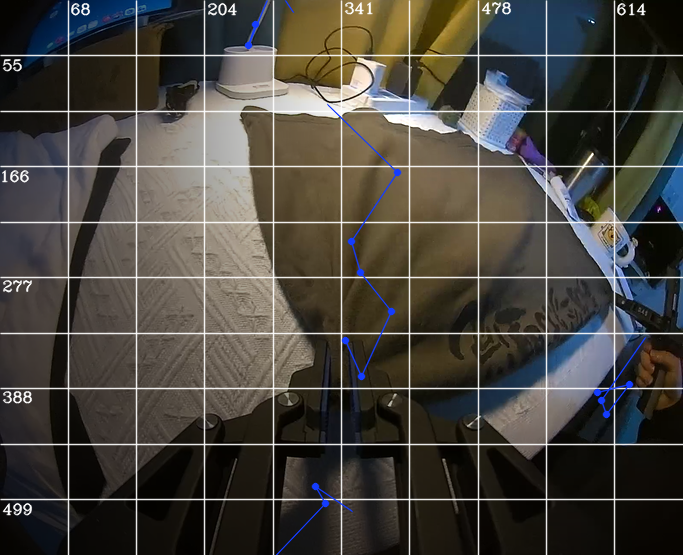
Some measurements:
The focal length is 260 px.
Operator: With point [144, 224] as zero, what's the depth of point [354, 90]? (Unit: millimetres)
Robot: Point [354, 90] is farther by 193 millimetres.
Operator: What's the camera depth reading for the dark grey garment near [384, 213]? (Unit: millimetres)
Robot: That's 181 millimetres.
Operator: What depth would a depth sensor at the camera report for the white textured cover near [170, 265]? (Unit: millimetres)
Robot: I'd say 137 millimetres.
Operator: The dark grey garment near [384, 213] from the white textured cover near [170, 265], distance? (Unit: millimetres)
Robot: It comes to 148 millimetres.
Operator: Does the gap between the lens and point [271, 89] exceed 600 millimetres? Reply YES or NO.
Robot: NO
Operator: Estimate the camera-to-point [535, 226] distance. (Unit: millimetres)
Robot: Depth: 272 millimetres.
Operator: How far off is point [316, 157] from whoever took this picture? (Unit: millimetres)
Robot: Its depth is about 225 millimetres.
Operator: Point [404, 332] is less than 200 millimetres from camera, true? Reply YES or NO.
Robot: YES
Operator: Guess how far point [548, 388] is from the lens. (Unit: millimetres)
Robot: That's 158 millimetres.
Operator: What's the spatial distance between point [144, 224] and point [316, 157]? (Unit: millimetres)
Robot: Looks like 161 millimetres.
